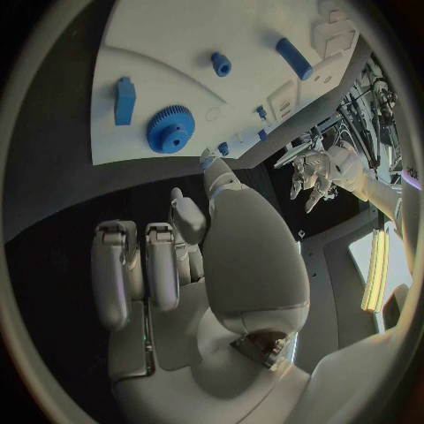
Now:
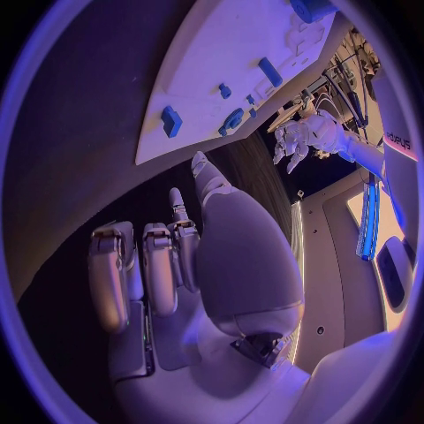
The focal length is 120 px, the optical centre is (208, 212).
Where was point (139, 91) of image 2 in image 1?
moved
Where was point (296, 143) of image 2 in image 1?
[316, 177]
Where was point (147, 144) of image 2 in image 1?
[103, 133]
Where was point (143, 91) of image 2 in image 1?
moved
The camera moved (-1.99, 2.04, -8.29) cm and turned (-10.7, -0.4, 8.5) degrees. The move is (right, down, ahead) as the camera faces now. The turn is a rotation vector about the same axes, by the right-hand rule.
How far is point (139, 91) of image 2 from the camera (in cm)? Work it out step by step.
Same point in image 1: it moved, so can't triangulate
Depth by eye ≈ 8.0 cm
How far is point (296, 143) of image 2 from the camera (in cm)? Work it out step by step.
Same point in image 1: (316, 177)
Lens distortion: too large to triangulate
Depth by eye ≈ 30.0 cm
